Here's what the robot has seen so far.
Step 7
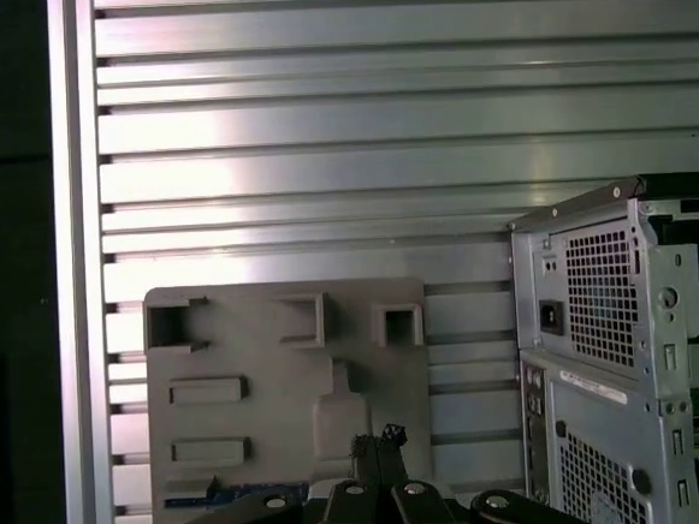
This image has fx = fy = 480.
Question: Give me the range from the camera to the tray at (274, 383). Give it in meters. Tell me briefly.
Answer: Approximately 0.366 metres.

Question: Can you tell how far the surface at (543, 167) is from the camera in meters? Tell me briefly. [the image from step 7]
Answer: Close to 0.388 metres.

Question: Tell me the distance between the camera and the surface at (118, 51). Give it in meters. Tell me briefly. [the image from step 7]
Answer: I'd say 0.384 metres.

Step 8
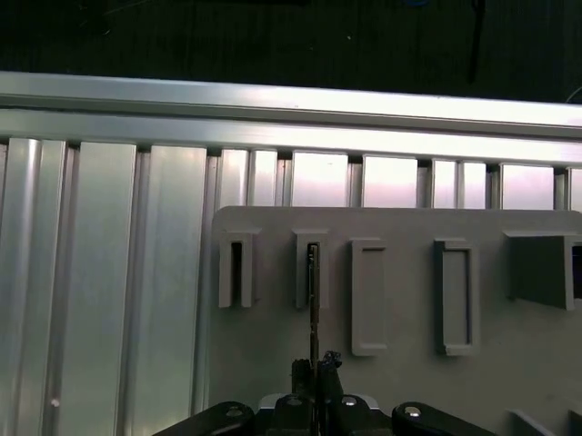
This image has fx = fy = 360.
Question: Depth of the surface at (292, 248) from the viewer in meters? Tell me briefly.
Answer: Looks like 0.192 metres.

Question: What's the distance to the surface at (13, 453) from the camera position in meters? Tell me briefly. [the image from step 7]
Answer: Close to 1.162 metres.

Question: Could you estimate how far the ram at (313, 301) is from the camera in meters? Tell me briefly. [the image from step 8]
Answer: It's roughly 0.161 metres from the lens.

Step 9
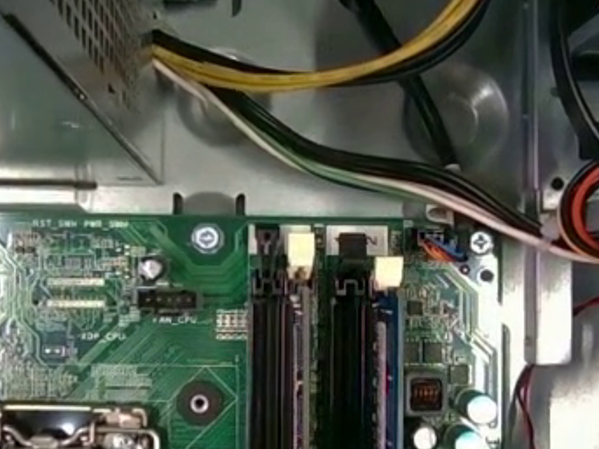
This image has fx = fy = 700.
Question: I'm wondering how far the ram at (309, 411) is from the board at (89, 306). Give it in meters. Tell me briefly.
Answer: About 0.064 metres apart.

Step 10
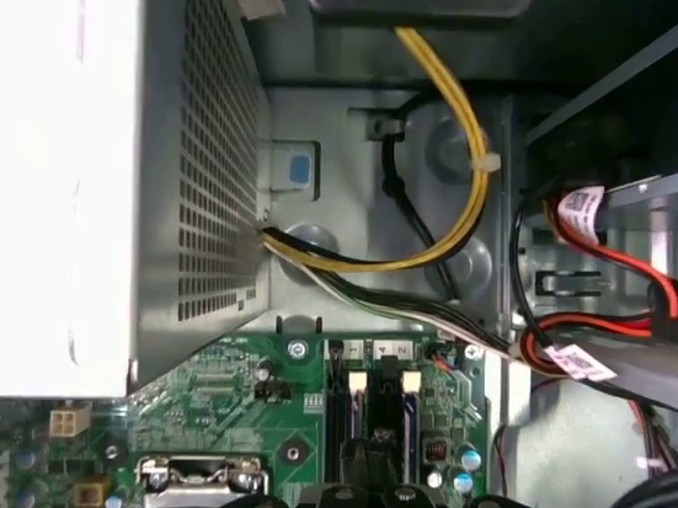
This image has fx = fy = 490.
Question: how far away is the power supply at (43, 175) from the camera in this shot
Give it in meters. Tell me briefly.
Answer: That's 0.062 metres.

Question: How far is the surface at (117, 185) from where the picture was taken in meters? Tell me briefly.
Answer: That's 0.062 metres.

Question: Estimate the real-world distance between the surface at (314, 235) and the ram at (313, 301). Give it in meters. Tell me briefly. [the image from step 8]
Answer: The distance is about 0.031 metres.

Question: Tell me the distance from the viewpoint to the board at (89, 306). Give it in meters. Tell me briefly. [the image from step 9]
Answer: Looks like 0.180 metres.

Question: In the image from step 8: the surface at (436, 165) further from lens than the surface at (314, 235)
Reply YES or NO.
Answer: YES

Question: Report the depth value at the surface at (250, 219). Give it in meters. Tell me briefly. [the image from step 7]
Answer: Somewhere near 0.379 metres.

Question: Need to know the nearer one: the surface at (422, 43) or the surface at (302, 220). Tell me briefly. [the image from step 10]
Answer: Looks like the surface at (422, 43).

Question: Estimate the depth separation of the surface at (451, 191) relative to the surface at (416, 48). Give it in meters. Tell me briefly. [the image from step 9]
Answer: Roughly 0.036 metres farther from the camera.

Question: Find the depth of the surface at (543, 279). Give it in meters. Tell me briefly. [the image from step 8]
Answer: That's 0.169 metres.

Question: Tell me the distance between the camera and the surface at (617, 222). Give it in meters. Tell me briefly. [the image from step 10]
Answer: Around 0.183 metres.

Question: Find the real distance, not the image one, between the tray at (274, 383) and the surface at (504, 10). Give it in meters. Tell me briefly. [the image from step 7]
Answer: Best guess: 0.355 metres.

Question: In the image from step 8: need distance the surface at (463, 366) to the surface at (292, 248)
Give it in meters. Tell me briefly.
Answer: Looks like 0.111 metres.

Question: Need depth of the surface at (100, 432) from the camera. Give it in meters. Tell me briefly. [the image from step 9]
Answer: I'd say 0.174 metres.

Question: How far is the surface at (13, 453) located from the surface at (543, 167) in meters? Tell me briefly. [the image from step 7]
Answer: Just about 1.377 metres.

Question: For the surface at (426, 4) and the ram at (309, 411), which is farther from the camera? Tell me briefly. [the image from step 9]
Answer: The surface at (426, 4) is the farther one.

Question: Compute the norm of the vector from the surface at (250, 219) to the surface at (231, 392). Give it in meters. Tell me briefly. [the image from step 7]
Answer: Looks like 0.135 metres.

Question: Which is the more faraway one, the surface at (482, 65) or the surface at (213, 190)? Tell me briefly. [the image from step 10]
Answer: The surface at (482, 65) lies farther out.

